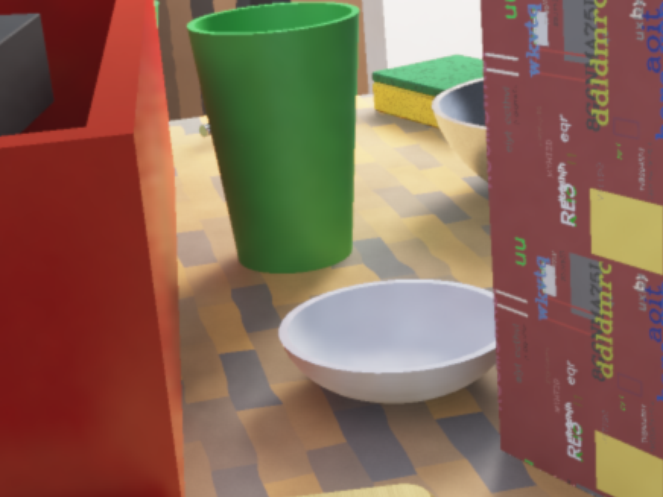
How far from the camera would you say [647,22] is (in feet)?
1.072

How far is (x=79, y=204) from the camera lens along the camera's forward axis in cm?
35.4

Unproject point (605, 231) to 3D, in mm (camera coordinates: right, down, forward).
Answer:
(73, -4, 357)

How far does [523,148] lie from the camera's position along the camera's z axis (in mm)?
374

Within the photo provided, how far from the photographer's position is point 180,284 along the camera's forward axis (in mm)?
584

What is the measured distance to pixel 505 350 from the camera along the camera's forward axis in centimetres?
40.4

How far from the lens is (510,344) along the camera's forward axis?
402 millimetres

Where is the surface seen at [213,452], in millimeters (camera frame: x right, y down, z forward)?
(-38, 66, 434)

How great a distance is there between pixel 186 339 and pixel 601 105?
0.758 ft

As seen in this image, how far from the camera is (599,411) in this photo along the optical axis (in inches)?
14.86

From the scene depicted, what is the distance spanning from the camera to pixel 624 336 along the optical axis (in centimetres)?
36.2

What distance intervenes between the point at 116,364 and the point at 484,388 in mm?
147

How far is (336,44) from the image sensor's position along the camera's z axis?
21.82 inches

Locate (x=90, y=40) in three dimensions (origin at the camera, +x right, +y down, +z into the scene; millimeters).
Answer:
(-132, -114, 722)
